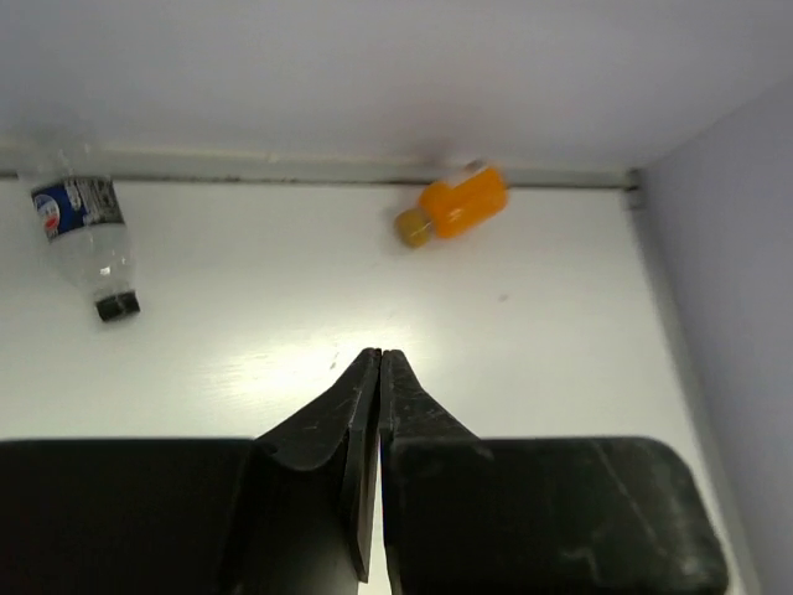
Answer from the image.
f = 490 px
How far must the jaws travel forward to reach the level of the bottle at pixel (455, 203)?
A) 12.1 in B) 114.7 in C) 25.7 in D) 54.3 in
A
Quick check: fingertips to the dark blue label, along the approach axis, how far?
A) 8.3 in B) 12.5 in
A
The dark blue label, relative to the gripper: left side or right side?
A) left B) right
A
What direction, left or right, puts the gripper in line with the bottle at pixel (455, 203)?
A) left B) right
B
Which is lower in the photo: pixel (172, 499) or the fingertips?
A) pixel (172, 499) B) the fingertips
A
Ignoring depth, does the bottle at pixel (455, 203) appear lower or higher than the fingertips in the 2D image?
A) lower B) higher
B
